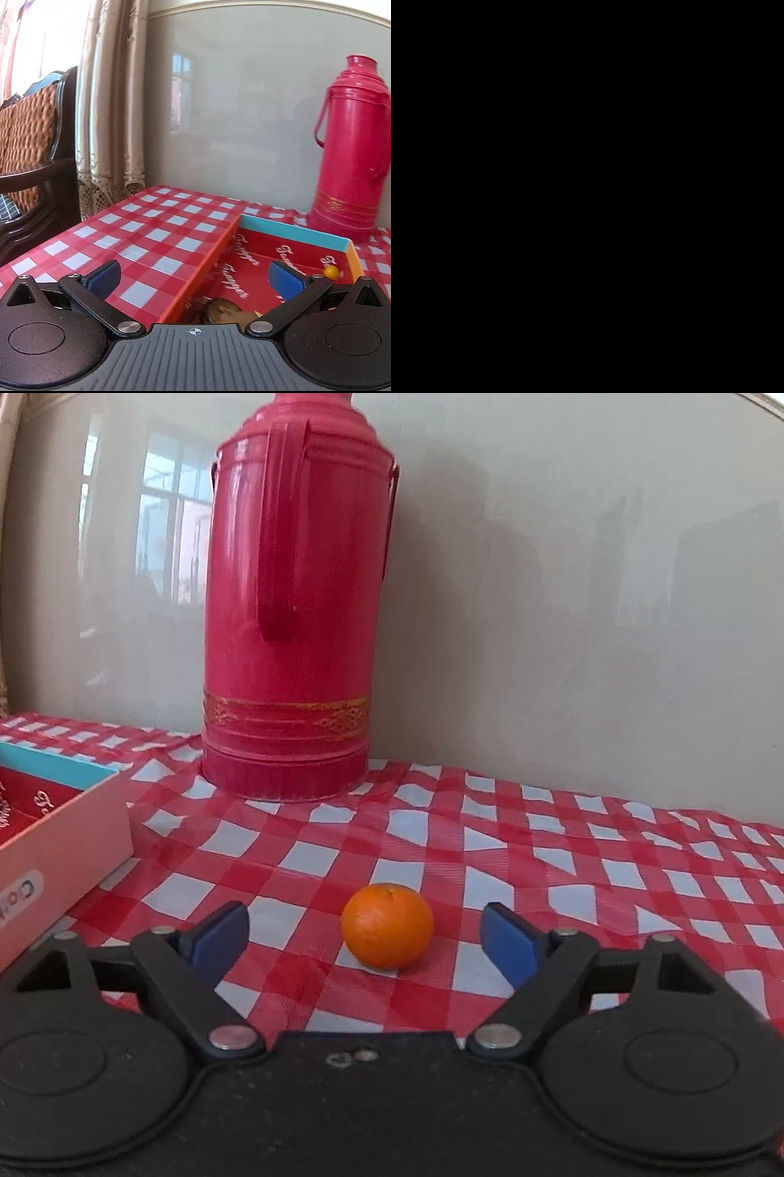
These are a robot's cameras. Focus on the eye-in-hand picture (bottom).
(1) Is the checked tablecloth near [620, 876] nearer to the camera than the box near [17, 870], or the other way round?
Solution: box
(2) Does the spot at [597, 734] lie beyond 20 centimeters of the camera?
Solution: Yes
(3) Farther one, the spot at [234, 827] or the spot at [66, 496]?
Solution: spot at [66, 496]
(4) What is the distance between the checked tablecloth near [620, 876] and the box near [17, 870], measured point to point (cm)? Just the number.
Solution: 36.3
